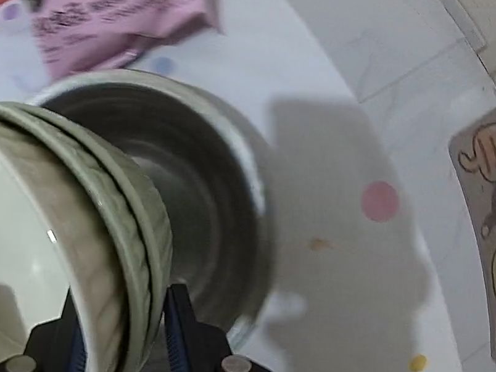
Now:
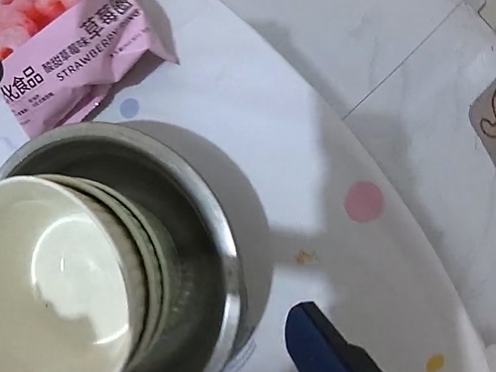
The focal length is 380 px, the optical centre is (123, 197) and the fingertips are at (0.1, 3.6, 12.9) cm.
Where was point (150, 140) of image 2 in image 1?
[199, 99]
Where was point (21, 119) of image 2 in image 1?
[48, 58]
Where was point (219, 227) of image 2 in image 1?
[257, 197]
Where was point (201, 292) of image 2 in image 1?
[209, 260]
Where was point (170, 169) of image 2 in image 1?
[217, 131]
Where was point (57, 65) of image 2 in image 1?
[105, 6]
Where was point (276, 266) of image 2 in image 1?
[285, 248]
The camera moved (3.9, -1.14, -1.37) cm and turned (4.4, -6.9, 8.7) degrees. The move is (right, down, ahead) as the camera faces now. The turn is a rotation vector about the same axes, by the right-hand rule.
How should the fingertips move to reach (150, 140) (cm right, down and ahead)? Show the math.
Same point in image 1: (199, 99)
Lens distortion: small
Corrected for the turn = (199, 99) rotated by (-4.4, 6.9, -8.7) degrees = (232, 113)
Disparity in x = 232 - 150 = 82 px
Pixels from centre = 232 - 123 = 109 px
Depth = (focal length × move right - pixels from centre × move ahead) / disparity = (380 × 3.9 - 109 × (-1.37)) / 82 = (1482 - (-149.33)) / 82 = 1631.33 / 82 = 19.9 cm
Right of the camera = (x - centre x) × depth / focal length = (150 - 123) × 19.9 / 380 = 1.4 cm
Down from the camera = (y - centre y) × depth / focal length = (140 - 197) × 19.9 / 380 = -3.0 cm
From the fingertips = (right, down, depth) - fingertips = (1.4, -3.0, 19.9) - (0.1, 3.6, 12.9) = (1.3, -6.6, 7.0) cm
Between the fingers? no
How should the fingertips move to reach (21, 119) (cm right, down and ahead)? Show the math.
Same point in image 1: (48, 58)
Lens distortion: small
Corrected for the turn = (48, 58) rotated by (-4.4, 6.9, -8.7) degrees = (79, 101)
Disparity in x = 79 - 21 = 58 px
Pixels from centre = 79 - 123 = -44 px
Depth = (focal length × move right - pixels from centre × move ahead) / disparity = (380 × 3.9 - (-44) × (-1.37)) / 58 = (1482 - 60.28) / 58 = 1421.72 / 58 = 24.5 cm
Right of the camera ≈ -6.8 cm
Down from the camera ≈ -5.2 cm
From the fingertips = (right, down, depth) - fingertips = (-6.8, -5.2, 24.5) - (0.1, 3.6, 12.9) = (-6.9, -8.8, 11.6) cm
Between the fingers? no
